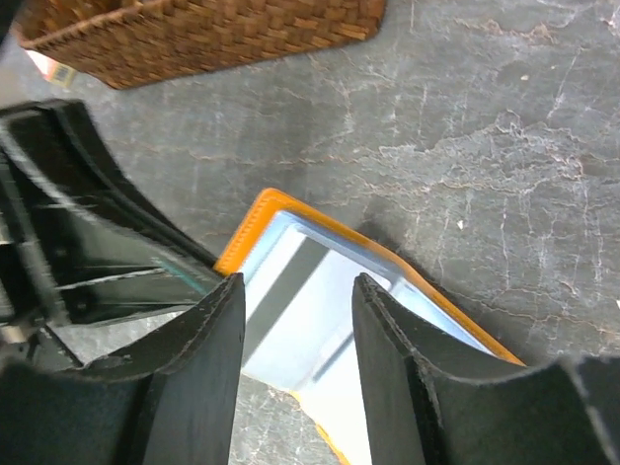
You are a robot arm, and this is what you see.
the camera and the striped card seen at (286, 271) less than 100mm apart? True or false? False
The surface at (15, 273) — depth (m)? 0.187m or so.
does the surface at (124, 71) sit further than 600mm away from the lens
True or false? False
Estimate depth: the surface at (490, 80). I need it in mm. That's 211mm.
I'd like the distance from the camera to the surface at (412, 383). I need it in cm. About 6.3cm.
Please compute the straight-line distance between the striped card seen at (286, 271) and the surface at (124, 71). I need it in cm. roughly 23.4cm
